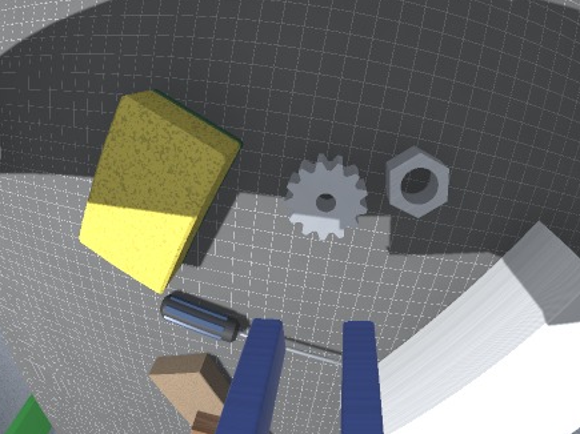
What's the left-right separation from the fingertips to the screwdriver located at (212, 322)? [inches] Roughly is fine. 3 inches left
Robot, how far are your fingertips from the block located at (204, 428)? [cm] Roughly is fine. 23 centimetres
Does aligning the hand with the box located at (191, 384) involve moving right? no
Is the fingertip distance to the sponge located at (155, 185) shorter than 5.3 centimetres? no
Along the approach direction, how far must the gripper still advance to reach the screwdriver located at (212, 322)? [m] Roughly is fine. 0.09 metres
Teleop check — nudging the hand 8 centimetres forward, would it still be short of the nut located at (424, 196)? yes
